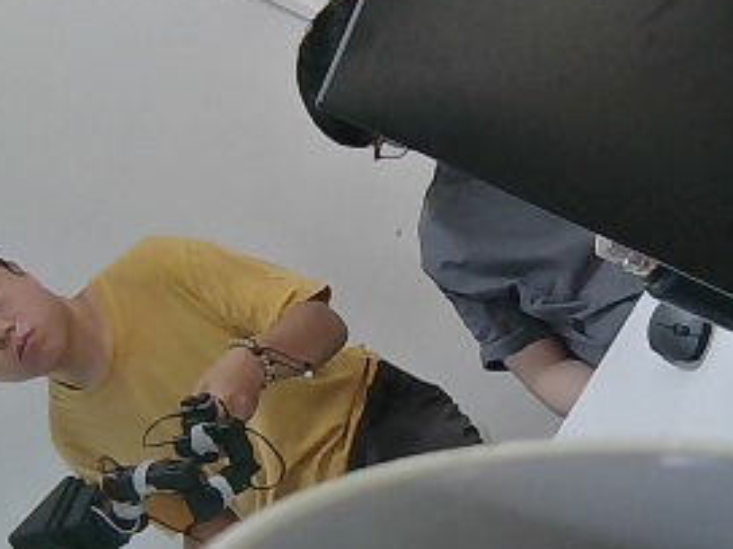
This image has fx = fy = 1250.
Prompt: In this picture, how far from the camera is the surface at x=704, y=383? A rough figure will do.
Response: 116 cm

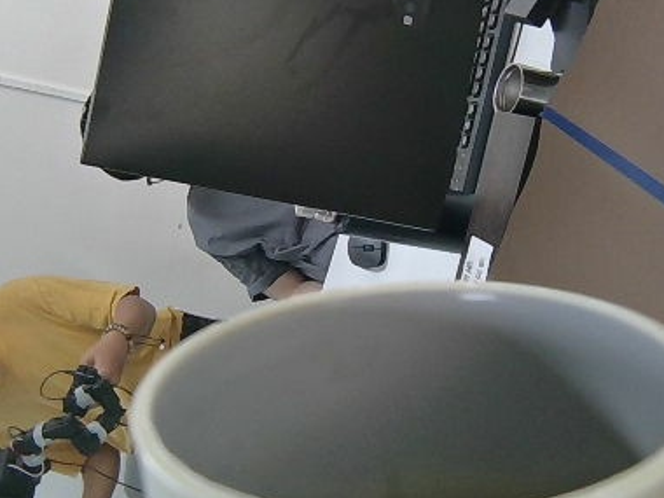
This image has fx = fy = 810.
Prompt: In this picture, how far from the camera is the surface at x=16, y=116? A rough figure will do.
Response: 243 cm

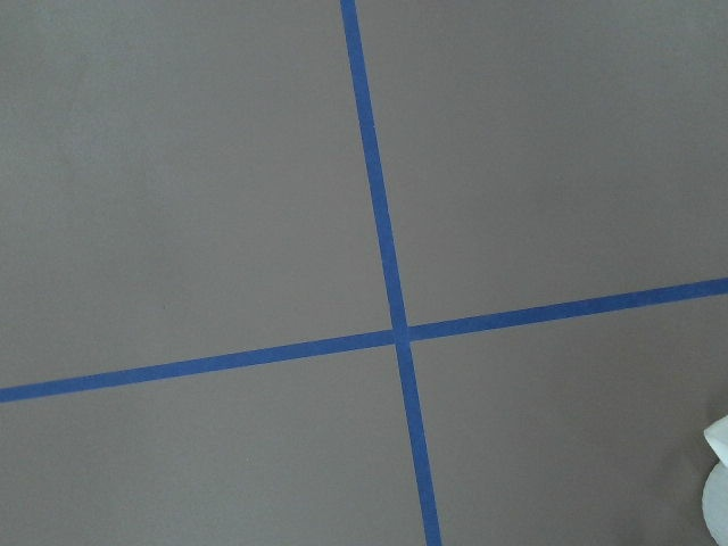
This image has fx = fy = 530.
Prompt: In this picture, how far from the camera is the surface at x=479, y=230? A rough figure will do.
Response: 35 cm

